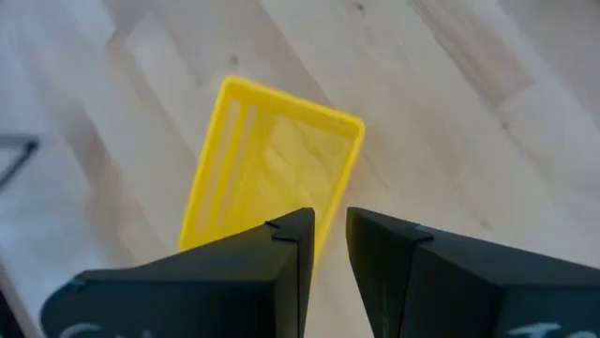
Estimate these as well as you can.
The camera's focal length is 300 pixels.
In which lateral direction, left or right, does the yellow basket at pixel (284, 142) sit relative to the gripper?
Left, no doubt.
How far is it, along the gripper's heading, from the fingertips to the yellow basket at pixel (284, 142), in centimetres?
I'd say 17.5 centimetres.
